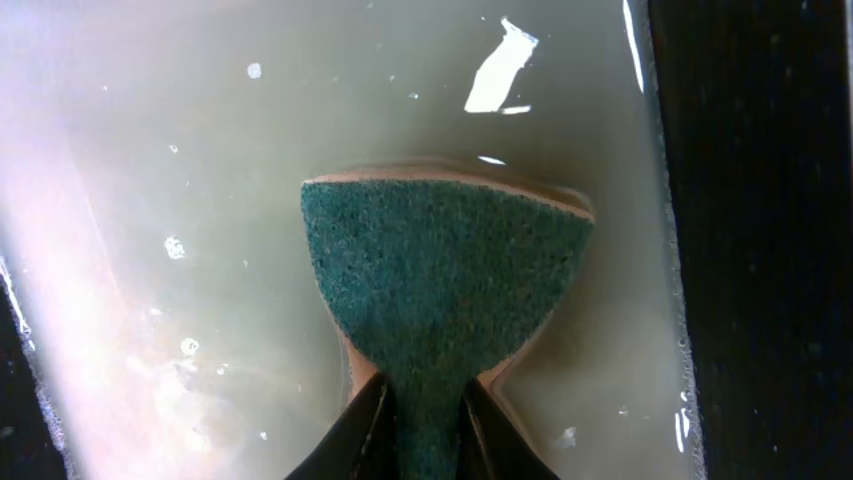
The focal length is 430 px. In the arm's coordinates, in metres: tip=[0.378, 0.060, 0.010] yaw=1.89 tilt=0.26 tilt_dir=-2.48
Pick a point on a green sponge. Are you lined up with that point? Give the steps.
Green sponge: at (445, 251)
Going straight down, the gripper lands at: (421, 397)
Gap right in the picture ≈ 0.005 m
Gap up in the picture ≈ 0.033 m
Picture right, in the arm's axes = (cos(yaw), sin(yaw)) = (cos(1.89), sin(1.89)) = (-0.314, 0.949)
Picture up, in the arm's axes = (-sin(yaw), cos(yaw)) = (-0.949, -0.314)
Move = gap right × picture right + gap up × picture up = 0.005 × (-0.314, 0.949) + 0.033 × (-0.949, -0.314) = (-0.033, -0.006) m
New position = tip + move = (0.378, 0.060) + (-0.033, -0.006) = (0.345, 0.054) m
Length of the move = √((-0.033)² + (-0.006)²) = 0.034 m
Lined up (within 0.02 m)? 0.034 ≥ 0.02, so no
